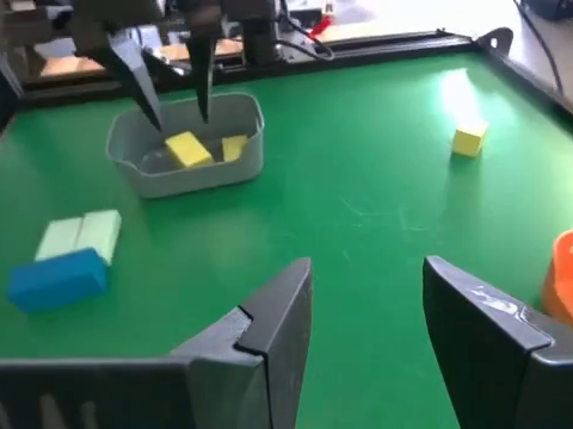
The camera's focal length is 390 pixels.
Which one, the blue block near (53,281) or the yellow block near (191,154), is not the rightmost of the two?
A: the blue block B: the yellow block
-> A
If the photo were mistakenly rotated 180 degrees and then flipped left-to-right, which side of centre would the blue block near (53,281) be on, left or right?
A: left B: right
-> A
A gripper heading camera-left to come level with the yellow block near (191,154) halts here. Which error is this, overshot or stopped short?
A: stopped short B: overshot
-> A
